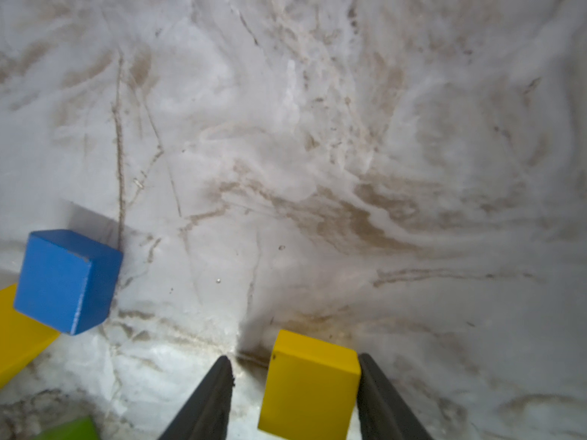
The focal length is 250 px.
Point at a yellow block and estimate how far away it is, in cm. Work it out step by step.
Location: (313, 377)
Edge pixels: (267, 381), (354, 403)
Apparent size = sqrt((354 - 267)**2 + (403 - 381)**2) = 90 px
True size ~ 3.0 cm
Distance from the camera = focal length * true size / apparent size = 250 * 3.0 / 90 = 8.3 cm
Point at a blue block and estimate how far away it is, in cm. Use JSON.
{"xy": [69, 270], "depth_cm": 9.5}
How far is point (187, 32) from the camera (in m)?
0.101
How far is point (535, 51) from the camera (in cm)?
8.6
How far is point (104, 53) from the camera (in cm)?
10.6
